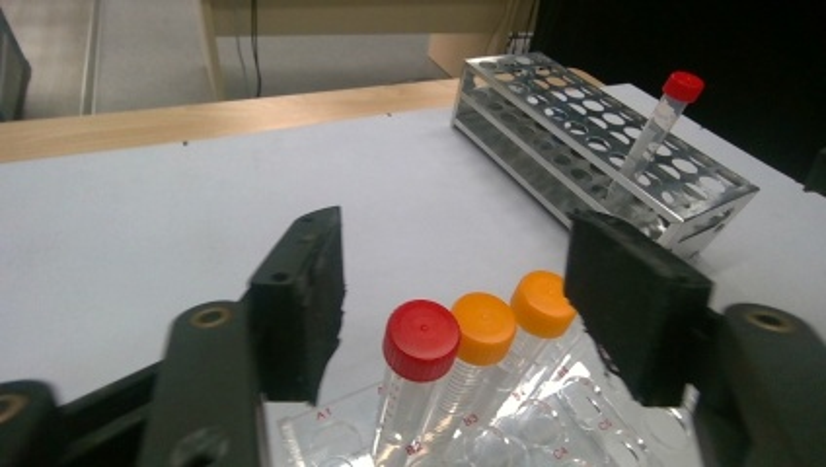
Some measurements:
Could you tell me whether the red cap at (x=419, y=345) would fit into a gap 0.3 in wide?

No.

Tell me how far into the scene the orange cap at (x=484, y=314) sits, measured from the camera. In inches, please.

Measured from the camera, the orange cap at (x=484, y=314) is 5.1 in away.

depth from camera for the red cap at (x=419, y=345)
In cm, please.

The estimated depth of the red cap at (x=419, y=345) from the camera is 11.2 cm.

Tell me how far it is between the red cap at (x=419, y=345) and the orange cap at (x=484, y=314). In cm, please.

The Euclidean distance from the red cap at (x=419, y=345) to the orange cap at (x=484, y=314) measures 2.7 cm.

